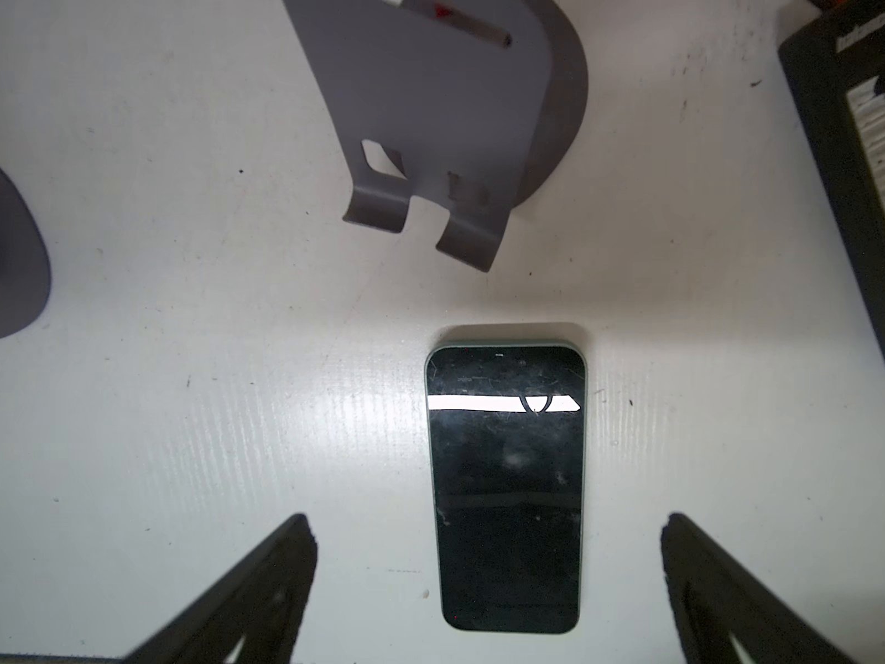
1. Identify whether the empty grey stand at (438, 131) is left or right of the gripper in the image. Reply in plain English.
From what I can see, left.
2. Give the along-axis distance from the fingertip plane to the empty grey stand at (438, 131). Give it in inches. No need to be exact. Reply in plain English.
2 inches more.
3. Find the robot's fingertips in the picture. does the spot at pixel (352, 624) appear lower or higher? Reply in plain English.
In the picture, the spot at pixel (352, 624) appears lower than the robot's fingertips.
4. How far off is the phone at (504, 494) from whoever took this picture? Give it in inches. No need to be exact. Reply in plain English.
That's 7 inches.
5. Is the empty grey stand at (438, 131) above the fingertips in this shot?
Yes.
